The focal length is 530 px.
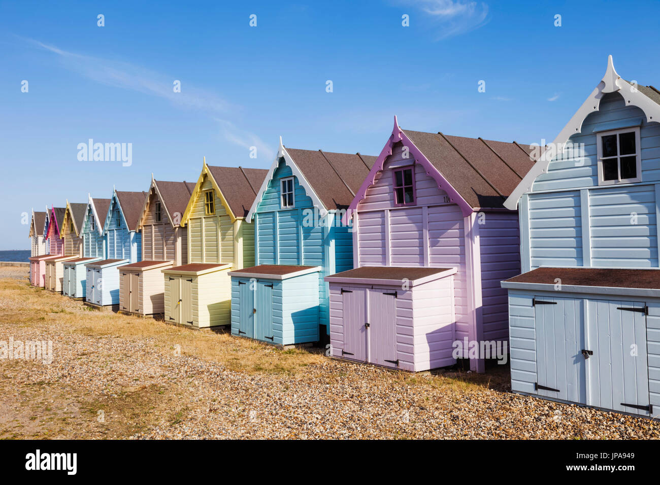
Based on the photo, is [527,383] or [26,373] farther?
[26,373]

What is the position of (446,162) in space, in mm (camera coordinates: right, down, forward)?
(3260, -2252, 14891)

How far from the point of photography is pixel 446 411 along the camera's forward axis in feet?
33.2

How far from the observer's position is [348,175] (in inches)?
789

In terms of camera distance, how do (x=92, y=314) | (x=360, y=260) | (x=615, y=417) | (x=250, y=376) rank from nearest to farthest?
(x=615, y=417) → (x=250, y=376) → (x=360, y=260) → (x=92, y=314)

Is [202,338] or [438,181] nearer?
[438,181]

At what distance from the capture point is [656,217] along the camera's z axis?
406 inches

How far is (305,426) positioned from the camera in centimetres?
953

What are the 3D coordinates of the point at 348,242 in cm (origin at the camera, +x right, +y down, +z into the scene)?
(61, -1, 1812)

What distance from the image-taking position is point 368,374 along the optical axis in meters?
13.5

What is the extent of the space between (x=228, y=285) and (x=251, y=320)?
3.98 m

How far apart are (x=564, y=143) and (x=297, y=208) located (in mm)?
9869

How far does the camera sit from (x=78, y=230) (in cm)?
4025

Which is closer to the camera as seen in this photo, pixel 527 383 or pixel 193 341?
pixel 527 383

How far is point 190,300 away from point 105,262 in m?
12.3

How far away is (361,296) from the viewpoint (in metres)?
14.5

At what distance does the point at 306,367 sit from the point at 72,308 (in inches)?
842

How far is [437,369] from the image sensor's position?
44.8ft

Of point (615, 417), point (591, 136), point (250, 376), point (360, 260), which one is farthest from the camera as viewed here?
point (360, 260)

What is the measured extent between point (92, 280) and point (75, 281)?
3.90 m

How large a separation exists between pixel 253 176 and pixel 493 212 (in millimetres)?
13266

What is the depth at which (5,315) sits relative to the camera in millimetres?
26578

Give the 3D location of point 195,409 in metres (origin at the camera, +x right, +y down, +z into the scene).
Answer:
(-2.73, 3.41, 10.84)
